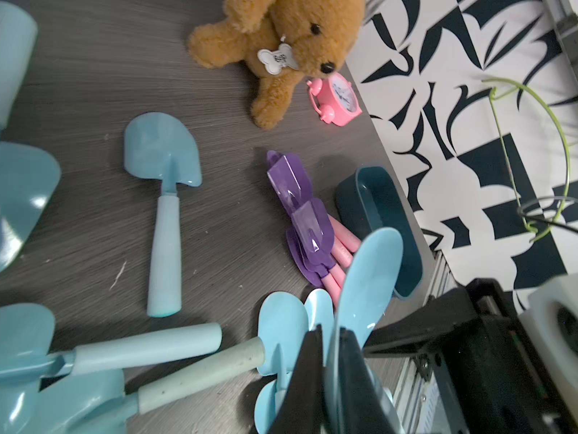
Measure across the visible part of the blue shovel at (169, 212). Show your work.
Real size ≈ 17.8 cm
Edges: (154, 112), (181, 289)
Apparent size = √((181 − 154)² + (289 − 112)²) = 179 px
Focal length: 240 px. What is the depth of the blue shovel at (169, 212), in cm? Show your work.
Distance = focal length × real size ÷ apparent size = 240 × 17.8 ÷ 179 = 23.9 cm
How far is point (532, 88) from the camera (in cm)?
59.5
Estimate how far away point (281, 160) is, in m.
0.354
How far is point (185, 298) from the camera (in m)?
0.239
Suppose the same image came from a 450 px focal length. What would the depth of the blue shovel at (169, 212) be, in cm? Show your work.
Distance = focal length × real size ÷ apparent size = 450 × 17.8 ÷ 179 = 44.7 cm
